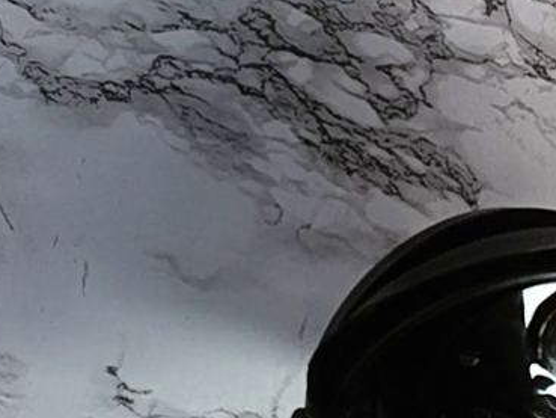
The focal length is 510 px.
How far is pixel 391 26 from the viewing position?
16.1 centimetres

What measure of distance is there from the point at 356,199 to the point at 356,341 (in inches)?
3.17

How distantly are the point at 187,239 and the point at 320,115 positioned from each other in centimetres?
5.6

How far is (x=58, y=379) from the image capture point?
0.470 ft

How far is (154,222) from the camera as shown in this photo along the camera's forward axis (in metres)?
0.148

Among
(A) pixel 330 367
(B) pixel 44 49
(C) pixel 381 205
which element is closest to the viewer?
(A) pixel 330 367

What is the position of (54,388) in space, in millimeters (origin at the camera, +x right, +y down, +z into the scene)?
(-70, 56, 143)

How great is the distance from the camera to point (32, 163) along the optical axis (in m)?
0.141

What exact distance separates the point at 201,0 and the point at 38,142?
6.6 centimetres

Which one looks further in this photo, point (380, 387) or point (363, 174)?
point (363, 174)

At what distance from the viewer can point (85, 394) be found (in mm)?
145

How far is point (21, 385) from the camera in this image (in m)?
0.141

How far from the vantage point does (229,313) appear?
15.3 cm

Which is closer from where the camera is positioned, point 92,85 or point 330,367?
point 330,367

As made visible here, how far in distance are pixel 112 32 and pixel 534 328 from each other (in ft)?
0.452

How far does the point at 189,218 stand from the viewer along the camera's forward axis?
150 mm

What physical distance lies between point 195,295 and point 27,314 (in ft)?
0.173

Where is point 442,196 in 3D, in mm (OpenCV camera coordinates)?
(55, -4, 165)

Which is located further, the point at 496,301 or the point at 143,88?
the point at 143,88

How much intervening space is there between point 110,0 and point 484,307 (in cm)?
13.4

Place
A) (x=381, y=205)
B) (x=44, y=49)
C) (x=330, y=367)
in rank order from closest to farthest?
1. (x=330, y=367)
2. (x=44, y=49)
3. (x=381, y=205)

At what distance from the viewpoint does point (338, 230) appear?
159 millimetres

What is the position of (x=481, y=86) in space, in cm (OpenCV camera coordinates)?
(7.2, -4.3, 16.8)
